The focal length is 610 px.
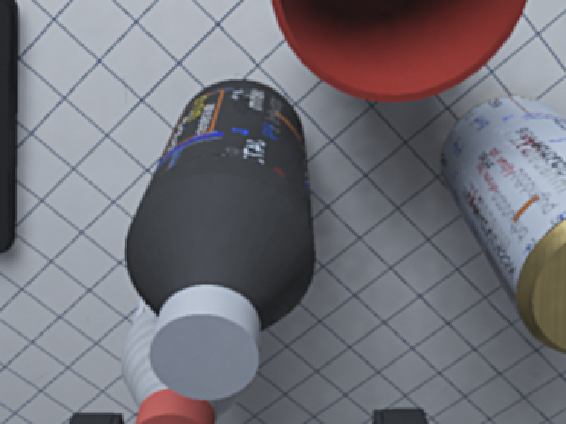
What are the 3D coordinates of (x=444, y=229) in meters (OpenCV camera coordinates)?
(0.090, 0.010, 0.338)

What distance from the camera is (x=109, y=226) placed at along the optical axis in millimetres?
337

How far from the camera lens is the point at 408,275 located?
13.88 inches

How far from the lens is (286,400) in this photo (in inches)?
15.61

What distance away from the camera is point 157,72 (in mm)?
297

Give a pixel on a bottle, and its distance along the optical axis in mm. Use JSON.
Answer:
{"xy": [223, 237], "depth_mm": 187}

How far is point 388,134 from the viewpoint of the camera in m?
0.312

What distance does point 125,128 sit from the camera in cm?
31.1

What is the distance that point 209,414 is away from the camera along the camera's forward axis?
0.772 feet

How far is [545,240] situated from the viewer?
0.670 feet

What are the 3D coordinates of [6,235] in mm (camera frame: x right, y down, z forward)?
(-148, 12, 330)
